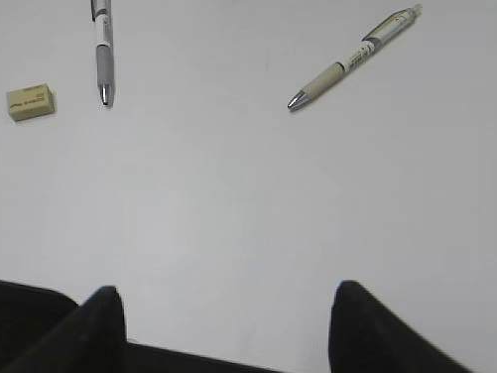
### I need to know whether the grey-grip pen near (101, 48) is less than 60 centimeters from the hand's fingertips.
Yes

